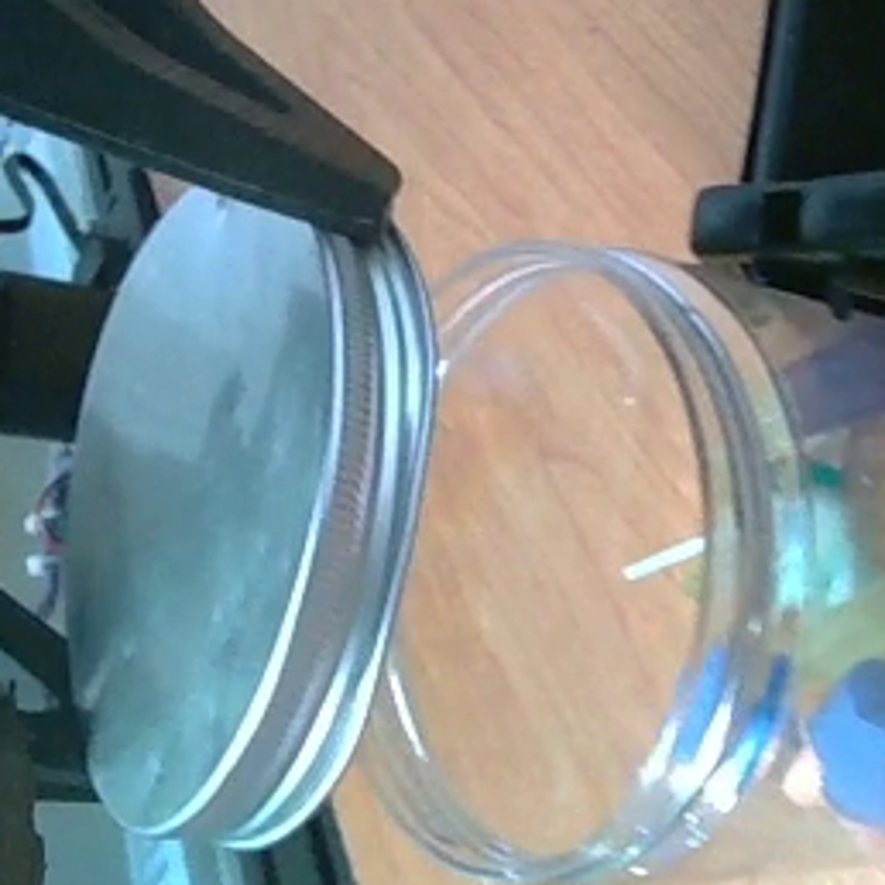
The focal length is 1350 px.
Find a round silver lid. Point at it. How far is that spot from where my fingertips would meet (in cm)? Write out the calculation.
Where the fingertips would meet: pixel (500, 765), depth: about 9.5 cm
Round silver lid: pixel (228, 495), depth: about 15.4 cm
Forward = object depth - fingertip depth = 15.4 - 9.5 = 5.9 cm
Right of the fingertips: about -3.0 cm
Down from the fingertips: about -1.0 cm
Straight-line distance = sqrt(forward^2 + right^2 + down^2) = sqrt(5.9^2 + (-3.0)^2 + (-1.0)^2) = 6.7 cm
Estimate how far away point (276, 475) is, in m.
0.145
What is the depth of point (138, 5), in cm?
16.8
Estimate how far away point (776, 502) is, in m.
0.154
